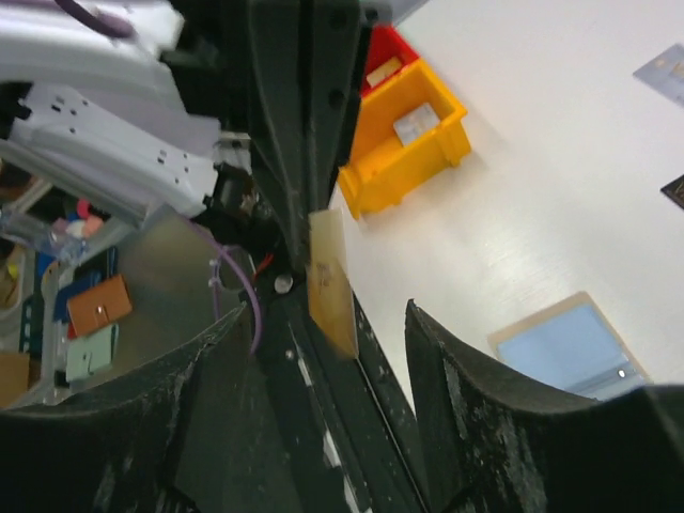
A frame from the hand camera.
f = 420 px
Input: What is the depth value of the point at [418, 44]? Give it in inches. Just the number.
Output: 25.7
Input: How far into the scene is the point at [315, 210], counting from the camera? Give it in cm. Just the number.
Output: 20.3
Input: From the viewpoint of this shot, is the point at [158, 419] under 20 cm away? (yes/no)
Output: Yes.
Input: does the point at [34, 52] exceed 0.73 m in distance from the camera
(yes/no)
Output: No.
